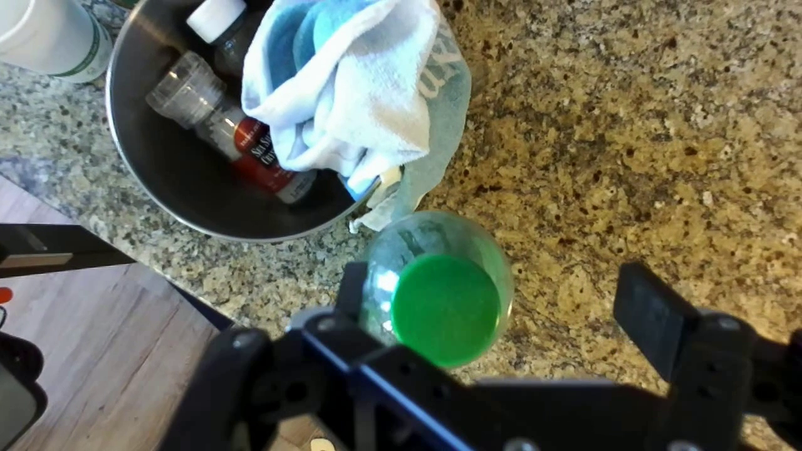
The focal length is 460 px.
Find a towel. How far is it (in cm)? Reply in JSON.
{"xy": [358, 74], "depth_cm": 26.0}
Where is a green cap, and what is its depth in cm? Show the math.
Position in the image: (447, 305)
Opposite edges: (393, 293), (497, 326)
Span in the image = √((497 - 393)² + (326 - 293)²) = 109 px
True span ≈ 3.9 cm
Distance from the camera = focal length · true span / span in the image = 460 · 3.9 / 109 = 16.5 cm
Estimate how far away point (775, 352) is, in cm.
11.2
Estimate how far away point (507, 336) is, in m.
0.424
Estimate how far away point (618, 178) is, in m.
0.430
